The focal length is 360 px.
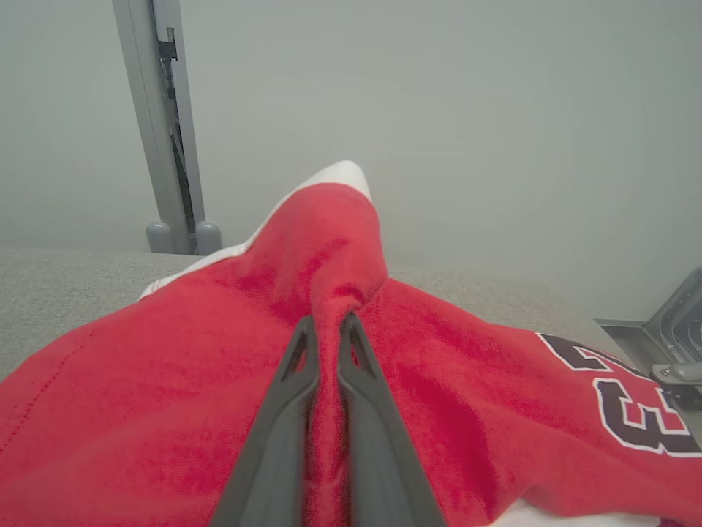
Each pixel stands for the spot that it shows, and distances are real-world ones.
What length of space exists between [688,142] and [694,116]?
0.039 meters

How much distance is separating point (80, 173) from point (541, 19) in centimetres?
64.0

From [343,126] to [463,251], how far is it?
300mm

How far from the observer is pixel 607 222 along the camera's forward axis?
637 mm

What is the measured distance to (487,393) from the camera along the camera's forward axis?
0.609ft

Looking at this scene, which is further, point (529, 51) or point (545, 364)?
point (529, 51)

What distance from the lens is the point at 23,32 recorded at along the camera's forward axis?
0.405 metres

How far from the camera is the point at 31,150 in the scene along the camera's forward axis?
18.81 inches

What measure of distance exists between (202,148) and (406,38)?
0.302 m

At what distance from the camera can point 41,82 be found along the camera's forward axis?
43.6cm

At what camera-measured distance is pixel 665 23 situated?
1.521 feet

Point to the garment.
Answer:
(184,389)

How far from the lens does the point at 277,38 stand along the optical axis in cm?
44.5

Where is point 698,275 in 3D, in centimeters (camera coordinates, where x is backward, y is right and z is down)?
(-72.7, 67.4, 2.4)

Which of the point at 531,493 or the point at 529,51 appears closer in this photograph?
the point at 531,493

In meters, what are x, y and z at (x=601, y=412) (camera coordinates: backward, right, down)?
(-0.193, 0.133, 0.079)

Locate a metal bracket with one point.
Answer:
(686, 322)

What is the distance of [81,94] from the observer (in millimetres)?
451

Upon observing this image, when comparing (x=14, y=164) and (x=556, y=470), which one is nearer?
(x=556, y=470)
